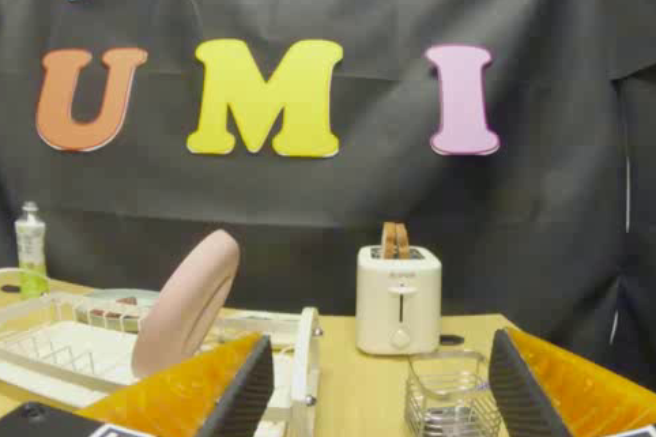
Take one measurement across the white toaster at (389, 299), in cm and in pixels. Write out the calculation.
Real span: about 12.0 cm
Opposite edges: (357, 299), (440, 301)
Span in the image = sqrt((440 - 357)^2 + (301 - 299)^2) = 83 px
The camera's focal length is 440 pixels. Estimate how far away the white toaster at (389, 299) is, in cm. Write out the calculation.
Depth = focal length * real span / span in the image = 440 * 12.0 / 83 = 63.6 cm
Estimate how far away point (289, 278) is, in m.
0.906
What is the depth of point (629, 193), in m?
0.970
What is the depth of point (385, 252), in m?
0.690
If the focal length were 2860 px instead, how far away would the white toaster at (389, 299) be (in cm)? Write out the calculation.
Depth = focal length * real span / span in the image = 2860 * 12.0 / 83 = 413.5 cm
